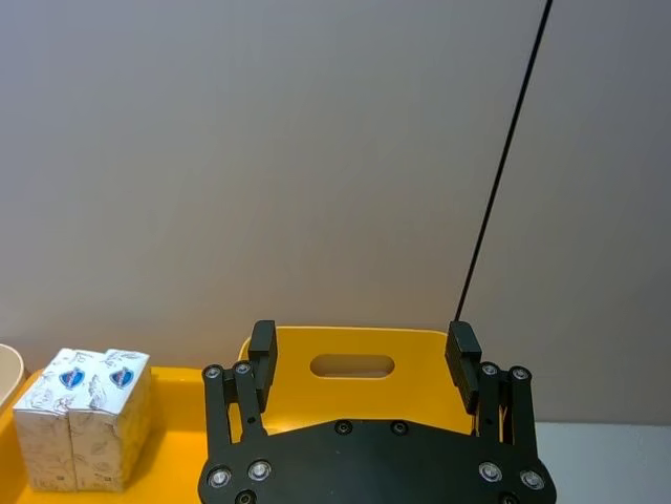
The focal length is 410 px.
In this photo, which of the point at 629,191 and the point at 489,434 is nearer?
the point at 489,434

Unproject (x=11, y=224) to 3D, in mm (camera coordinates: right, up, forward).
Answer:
(-251, 21, 314)

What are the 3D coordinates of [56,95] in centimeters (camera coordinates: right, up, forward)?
(-18.6, 10.3, 26.9)

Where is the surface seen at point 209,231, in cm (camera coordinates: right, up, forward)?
(-10.1, 1.6, 32.4)

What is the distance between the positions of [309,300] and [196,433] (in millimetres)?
173

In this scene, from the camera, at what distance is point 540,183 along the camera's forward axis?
31.5 centimetres

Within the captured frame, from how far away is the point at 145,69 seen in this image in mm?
265

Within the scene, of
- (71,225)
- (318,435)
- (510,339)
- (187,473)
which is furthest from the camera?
(510,339)

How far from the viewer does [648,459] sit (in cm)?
42.3

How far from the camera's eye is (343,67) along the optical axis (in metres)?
0.269

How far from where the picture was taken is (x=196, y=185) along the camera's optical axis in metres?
0.305

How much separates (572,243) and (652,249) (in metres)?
0.073

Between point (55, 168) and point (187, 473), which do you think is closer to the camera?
point (55, 168)

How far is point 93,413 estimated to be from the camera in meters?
0.288

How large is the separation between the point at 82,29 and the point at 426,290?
1.019 ft

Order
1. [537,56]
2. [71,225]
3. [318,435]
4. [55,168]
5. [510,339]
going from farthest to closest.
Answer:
1. [510,339]
2. [71,225]
3. [55,168]
4. [537,56]
5. [318,435]

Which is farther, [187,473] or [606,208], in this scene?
[187,473]

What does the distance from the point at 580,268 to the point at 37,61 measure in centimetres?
43.5

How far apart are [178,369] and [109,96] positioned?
0.764 feet

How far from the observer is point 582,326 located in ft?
1.277

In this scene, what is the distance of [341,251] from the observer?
1.110ft

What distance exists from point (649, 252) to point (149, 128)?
16.27 inches

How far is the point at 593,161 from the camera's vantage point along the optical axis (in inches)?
12.12
